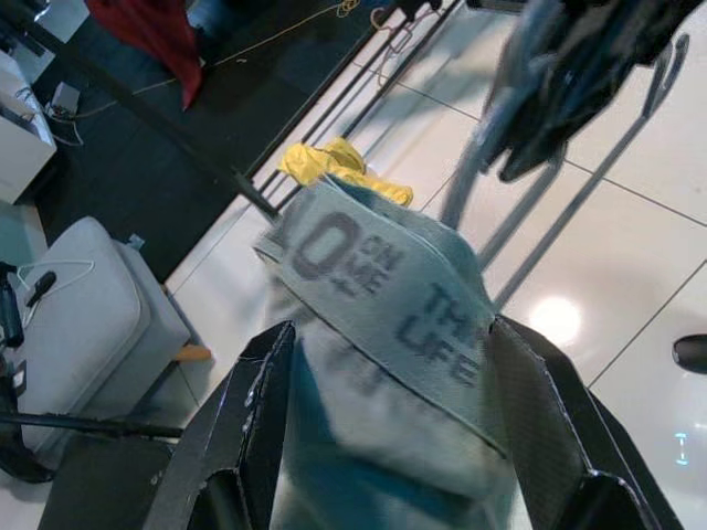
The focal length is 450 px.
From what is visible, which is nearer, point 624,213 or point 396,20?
point 624,213

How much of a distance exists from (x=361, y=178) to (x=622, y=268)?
58.2cm

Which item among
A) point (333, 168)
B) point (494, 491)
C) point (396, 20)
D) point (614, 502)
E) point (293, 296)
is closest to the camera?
point (614, 502)

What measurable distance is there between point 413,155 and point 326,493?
1.076 metres

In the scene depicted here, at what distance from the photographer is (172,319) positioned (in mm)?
1023

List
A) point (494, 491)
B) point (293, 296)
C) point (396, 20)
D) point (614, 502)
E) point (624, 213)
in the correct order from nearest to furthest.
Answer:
point (614, 502)
point (494, 491)
point (293, 296)
point (624, 213)
point (396, 20)

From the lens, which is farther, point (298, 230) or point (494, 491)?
point (298, 230)

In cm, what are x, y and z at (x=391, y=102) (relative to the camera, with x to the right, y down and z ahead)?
(9.2, -44.6, 121.1)

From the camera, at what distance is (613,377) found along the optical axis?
0.749 metres

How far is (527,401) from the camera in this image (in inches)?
3.43

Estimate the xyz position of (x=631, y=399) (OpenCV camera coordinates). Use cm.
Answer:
(45.0, 22.0, 72.7)

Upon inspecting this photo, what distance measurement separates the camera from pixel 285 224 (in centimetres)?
13.4

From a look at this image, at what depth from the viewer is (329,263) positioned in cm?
11.6

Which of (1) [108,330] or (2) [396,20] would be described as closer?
(1) [108,330]

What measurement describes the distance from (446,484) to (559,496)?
0.098ft

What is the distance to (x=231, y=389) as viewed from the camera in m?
0.082

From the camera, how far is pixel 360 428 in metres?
0.098

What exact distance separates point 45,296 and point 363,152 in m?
0.851

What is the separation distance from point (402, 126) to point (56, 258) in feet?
3.047

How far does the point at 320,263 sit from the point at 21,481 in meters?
1.163

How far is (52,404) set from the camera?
0.907 meters

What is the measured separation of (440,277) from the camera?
112 mm

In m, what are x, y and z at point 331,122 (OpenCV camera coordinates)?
(-0.074, -0.410, 1.270)
